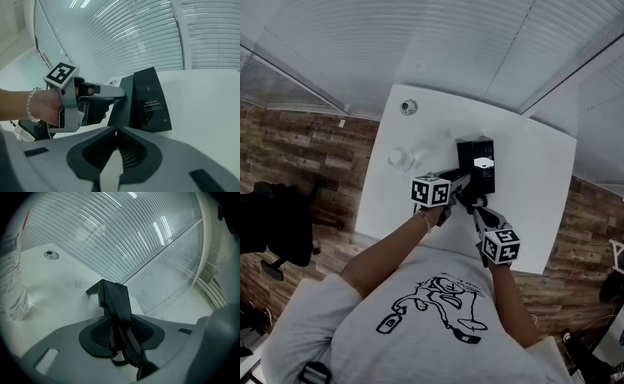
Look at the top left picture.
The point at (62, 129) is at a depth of 4.8 inches.
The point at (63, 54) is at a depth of 29.9 inches.
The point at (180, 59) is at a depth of 11.6 inches.
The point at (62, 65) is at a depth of 5.6 inches.
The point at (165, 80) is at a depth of 12.2 inches.
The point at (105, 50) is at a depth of 18.9 inches.
